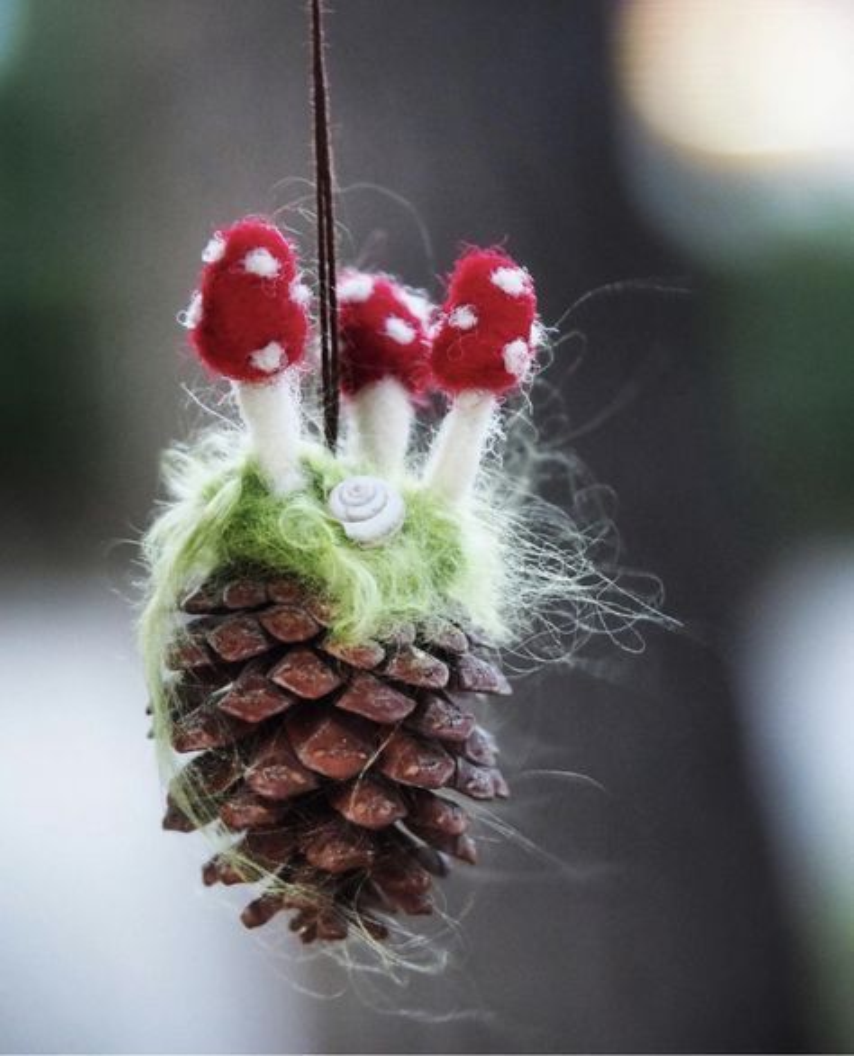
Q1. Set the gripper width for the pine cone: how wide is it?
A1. 5 centimetres

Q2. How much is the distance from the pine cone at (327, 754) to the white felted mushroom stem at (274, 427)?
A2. 5 centimetres

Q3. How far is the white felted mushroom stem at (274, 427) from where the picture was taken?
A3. 27 centimetres

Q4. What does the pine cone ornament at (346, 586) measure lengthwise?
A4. 10 centimetres

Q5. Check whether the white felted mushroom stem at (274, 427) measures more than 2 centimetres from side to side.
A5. No

